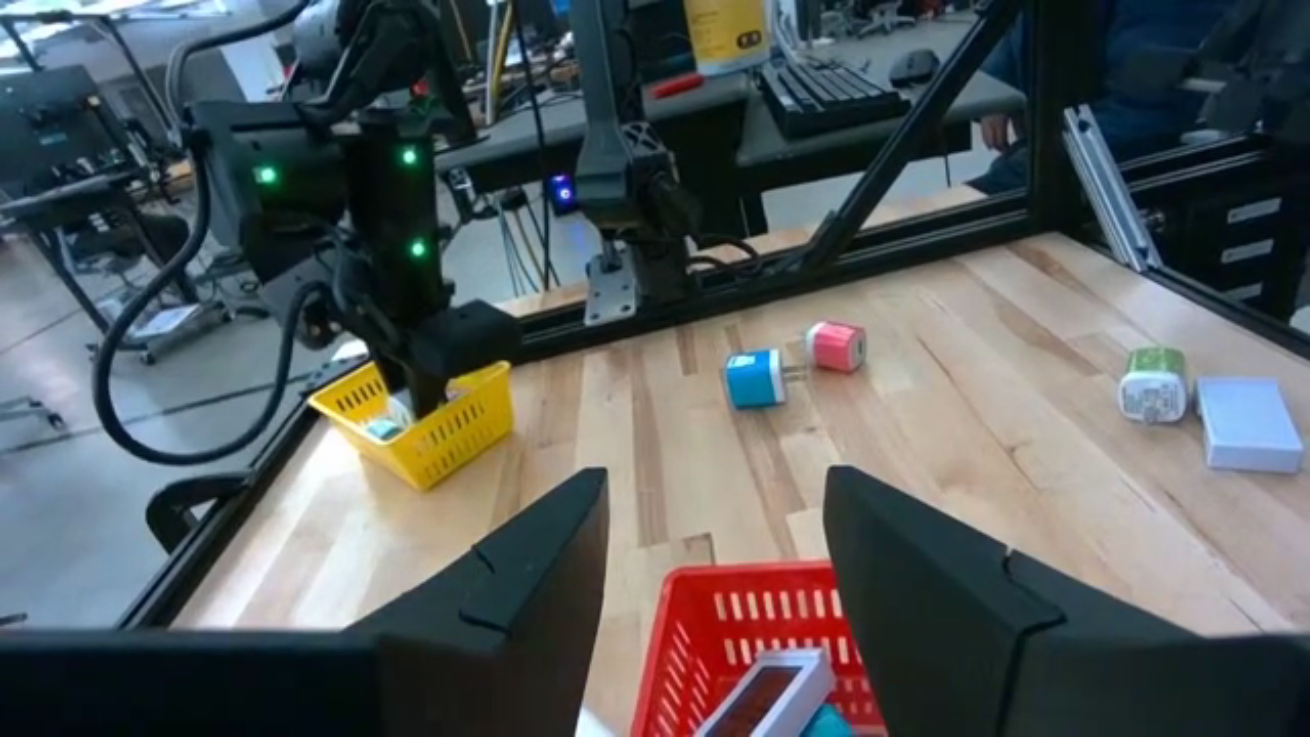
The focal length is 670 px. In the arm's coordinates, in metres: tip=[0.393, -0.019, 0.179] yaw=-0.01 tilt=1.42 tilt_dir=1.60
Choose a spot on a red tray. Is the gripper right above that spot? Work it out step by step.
Red tray: pixel (748, 613)
Going straight down, the gripper lands: below the picture
Offset right in the picture ≈ -0.012 m
Offset up in the picture ≈ 0.109 m
Picture right, in the arm's axes = (cos(yaw), sin(yaw)) = (cos(-0.01), sin(-0.01)) = (1.000, -0.010)
Picture up, in the arm's axes = (-sin(yaw), cos(yaw)) = (0.010, 1.000)
Move = offset right * picture right + offset up * picture up = -0.012 * (1.000, -0.010) + 0.109 * (0.010, 1.000) = (-0.011, 0.109) m
New position = tip + move = (0.393, -0.019) + (-0.011, 0.109) = (0.382, 0.090) m
Length of the move = sqrt((-0.011)^2 + 0.109^2) = 0.110 m
Lined up (within 0.02 m)? 0.110 >= 0.02, so no
